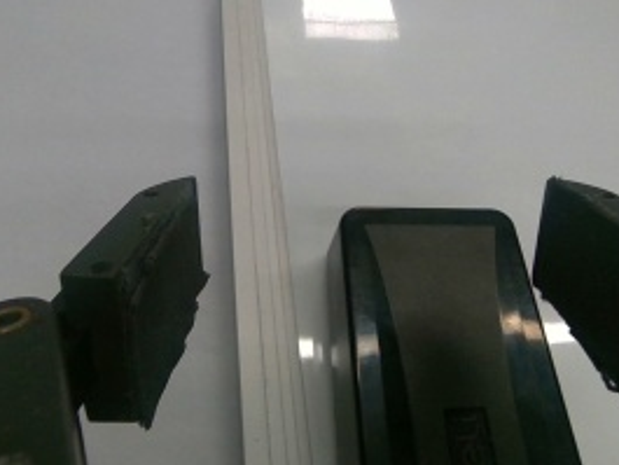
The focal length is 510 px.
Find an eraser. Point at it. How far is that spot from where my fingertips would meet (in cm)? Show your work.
Where the fingertips would meet: at (363, 212), depth ≈ 11.2 cm
Eraser: at (442, 354), depth ≈ 12.0 cm
Ahead = object depth - fingertip depth = 12.0 - 11.2 = 0.8 cm
Right of the fingertips ≈ 2.0 cm
Down from the fingertips ≈ 3.4 cm
Distance = sqrt(ahead^2 + right^2 + down^2) = sqrt(0.8^2 + 2.0^2 + 3.4^2) = 4.0 cm
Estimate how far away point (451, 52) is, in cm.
22.1
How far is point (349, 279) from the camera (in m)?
0.13
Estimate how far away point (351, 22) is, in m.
0.22
